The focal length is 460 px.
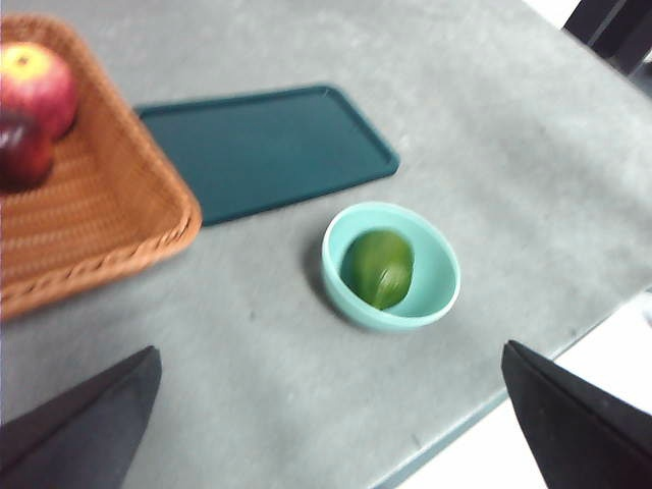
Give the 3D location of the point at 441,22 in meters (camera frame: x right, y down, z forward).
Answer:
(0.191, -0.393, 0.822)

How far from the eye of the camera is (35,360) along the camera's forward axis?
311 millimetres

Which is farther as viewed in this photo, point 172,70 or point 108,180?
point 172,70

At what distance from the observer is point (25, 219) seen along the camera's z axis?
358mm

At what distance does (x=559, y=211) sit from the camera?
585 millimetres

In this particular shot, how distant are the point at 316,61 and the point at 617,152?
19.06 inches

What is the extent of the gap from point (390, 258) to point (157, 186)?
19.8cm

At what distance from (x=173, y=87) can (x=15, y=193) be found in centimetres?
21.1

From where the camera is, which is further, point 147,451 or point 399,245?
point 399,245

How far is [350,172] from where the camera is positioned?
0.512 m

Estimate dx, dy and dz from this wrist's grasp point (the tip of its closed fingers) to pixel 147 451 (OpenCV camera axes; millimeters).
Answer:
(-120, 103, 175)

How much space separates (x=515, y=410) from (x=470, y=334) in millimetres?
331

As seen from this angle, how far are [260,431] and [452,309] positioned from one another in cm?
21.4

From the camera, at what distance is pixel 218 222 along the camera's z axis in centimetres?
41.9

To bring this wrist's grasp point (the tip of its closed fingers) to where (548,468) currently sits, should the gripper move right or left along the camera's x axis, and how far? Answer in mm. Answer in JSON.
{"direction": "right", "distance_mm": 46}

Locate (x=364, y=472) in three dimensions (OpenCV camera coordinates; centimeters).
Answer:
(2.2, 16.1, 32.9)

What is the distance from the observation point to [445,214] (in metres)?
0.520

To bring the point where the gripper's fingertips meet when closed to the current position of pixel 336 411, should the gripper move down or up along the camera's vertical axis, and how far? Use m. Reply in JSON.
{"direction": "down", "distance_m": 0.096}

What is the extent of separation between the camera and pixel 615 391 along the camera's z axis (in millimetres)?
438

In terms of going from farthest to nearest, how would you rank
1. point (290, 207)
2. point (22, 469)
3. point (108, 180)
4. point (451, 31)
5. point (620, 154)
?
point (451, 31), point (620, 154), point (290, 207), point (108, 180), point (22, 469)

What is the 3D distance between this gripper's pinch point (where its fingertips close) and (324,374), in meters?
0.252

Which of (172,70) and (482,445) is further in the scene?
(172,70)

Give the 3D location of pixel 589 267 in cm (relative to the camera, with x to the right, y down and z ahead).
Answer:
(29.5, 2.6, 53.7)

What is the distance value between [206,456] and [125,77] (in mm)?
400

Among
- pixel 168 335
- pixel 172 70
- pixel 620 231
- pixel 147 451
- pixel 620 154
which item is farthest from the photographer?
pixel 620 154

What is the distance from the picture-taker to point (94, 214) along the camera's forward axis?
38.0 centimetres

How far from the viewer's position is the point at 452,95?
0.681m
